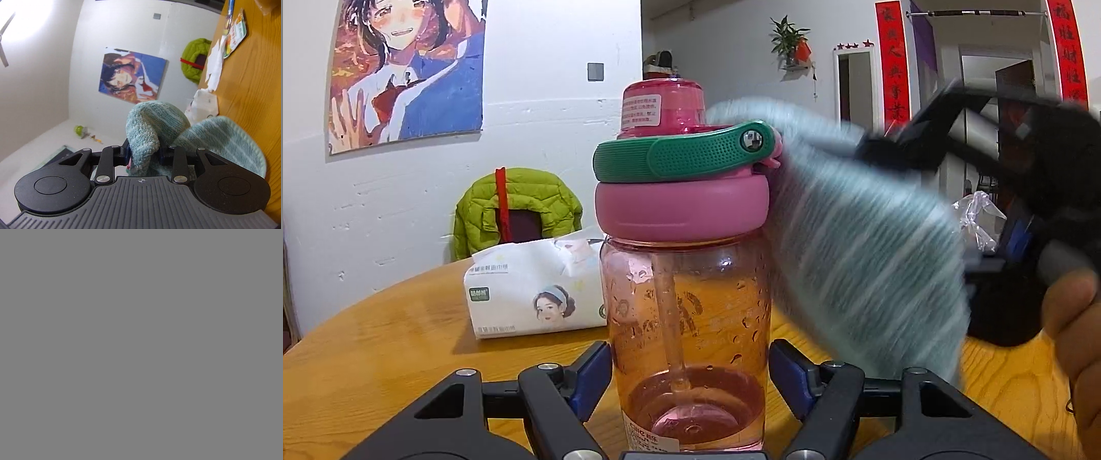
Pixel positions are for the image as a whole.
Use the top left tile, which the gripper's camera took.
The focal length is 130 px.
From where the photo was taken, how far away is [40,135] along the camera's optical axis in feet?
5.51

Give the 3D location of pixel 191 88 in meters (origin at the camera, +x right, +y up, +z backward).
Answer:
(0.597, 0.282, -1.538)

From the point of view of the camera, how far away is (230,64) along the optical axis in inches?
11.28

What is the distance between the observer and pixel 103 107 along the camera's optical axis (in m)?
2.00

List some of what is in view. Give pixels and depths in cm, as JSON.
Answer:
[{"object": "fluffy blue striped cloth", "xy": [146, 130], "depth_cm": 11.1}]

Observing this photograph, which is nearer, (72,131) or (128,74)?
(128,74)

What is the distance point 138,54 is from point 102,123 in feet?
4.11

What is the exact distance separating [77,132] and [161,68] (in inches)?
62.67

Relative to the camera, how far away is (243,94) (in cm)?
19.7

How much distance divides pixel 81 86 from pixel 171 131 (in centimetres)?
219.6

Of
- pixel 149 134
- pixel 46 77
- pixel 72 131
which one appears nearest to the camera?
pixel 149 134

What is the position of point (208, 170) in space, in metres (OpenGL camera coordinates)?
(0.037, -0.033, -0.062)

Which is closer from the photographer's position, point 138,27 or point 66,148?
point 138,27

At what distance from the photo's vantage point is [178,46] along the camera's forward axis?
1.41 meters

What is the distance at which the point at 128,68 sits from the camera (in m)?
1.68

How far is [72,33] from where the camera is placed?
1649 mm

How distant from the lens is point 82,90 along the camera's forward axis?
2026 millimetres

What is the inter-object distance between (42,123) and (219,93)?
236.9 centimetres
